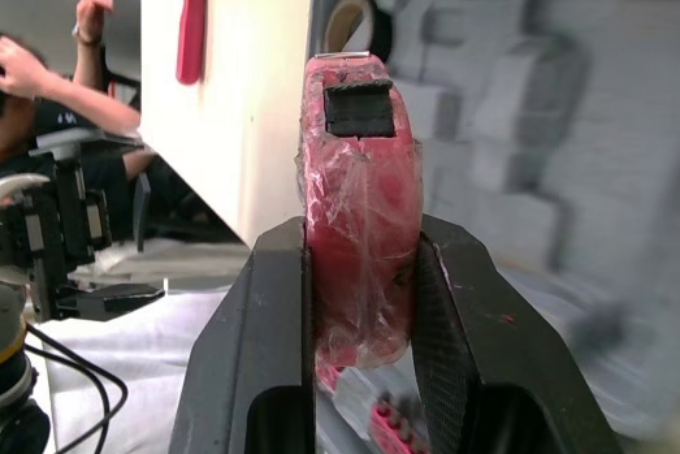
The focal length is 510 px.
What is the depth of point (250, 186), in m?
0.42
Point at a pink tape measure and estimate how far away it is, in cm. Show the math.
Location: (362, 202)
Opposite edges: (305, 217), (422, 207)
Size in the image = sqrt((422 - 305)**2 + (217 - 207)**2) = 117 px
True size ~ 1.9 cm
Distance from the camera = focal length * true size / size in the image = 510 * 1.9 / 117 = 8.3 cm
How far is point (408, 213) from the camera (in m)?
0.08
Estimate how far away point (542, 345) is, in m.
0.06
